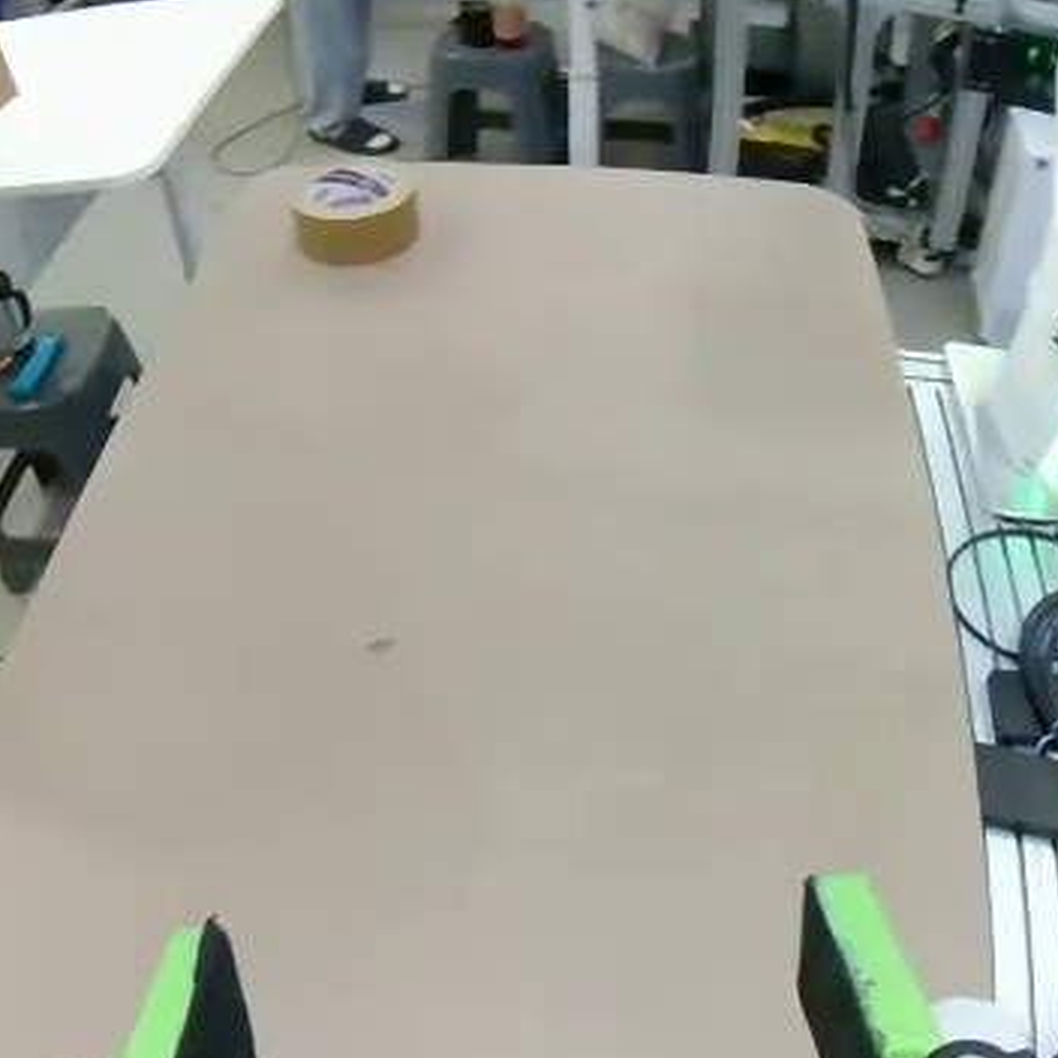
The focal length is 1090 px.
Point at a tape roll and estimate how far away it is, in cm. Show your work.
Location: (359, 208)
Edges: (296, 214), (416, 214)
Size in pixels = 416 - 296 = 120 px
Actual size ~ 10.3 cm
Distance = focal length * actual size / size in pixels = 1090 * 10.3 / 120 = 93.6 cm
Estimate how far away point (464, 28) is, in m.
2.321
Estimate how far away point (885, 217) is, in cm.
213.1
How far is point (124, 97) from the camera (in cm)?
120.8
